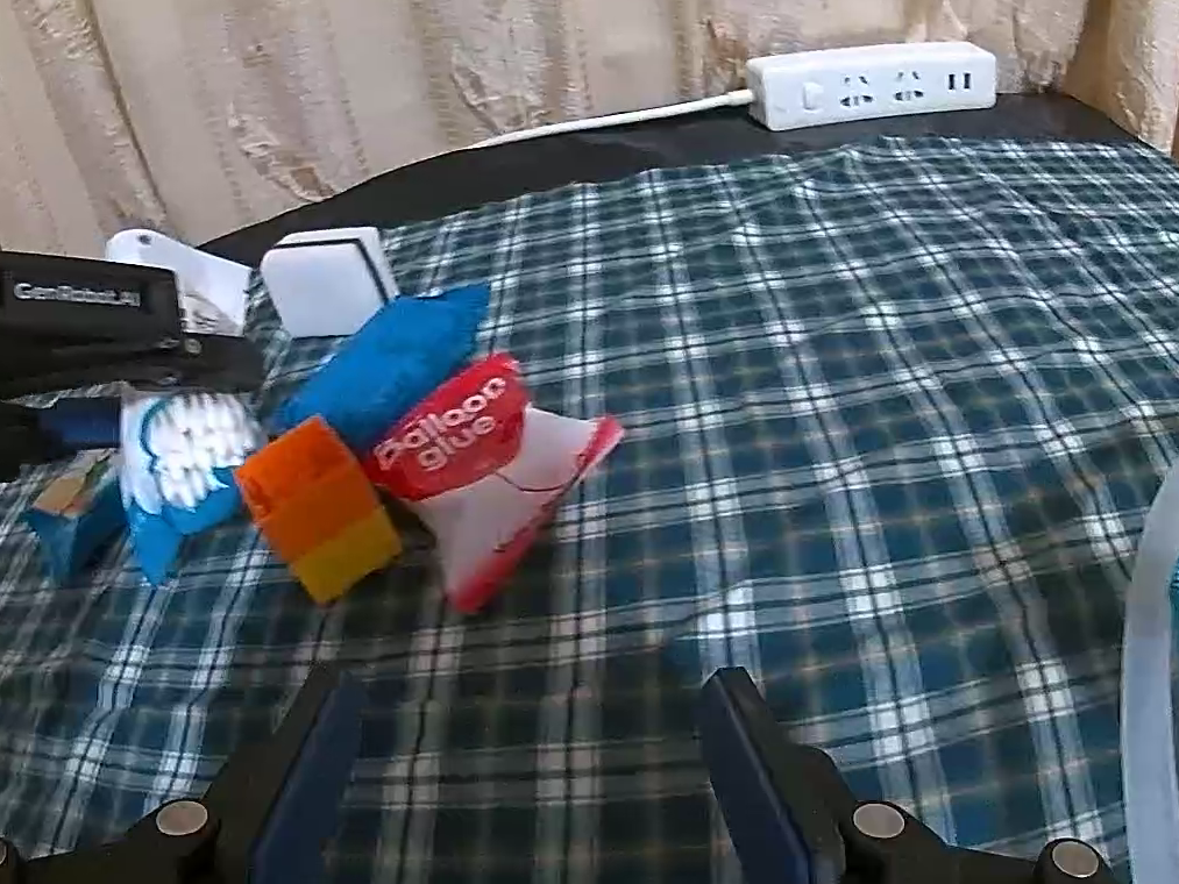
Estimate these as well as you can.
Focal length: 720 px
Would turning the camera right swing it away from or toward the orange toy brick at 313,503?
away from
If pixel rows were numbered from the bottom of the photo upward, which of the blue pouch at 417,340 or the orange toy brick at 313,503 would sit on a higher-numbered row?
the blue pouch
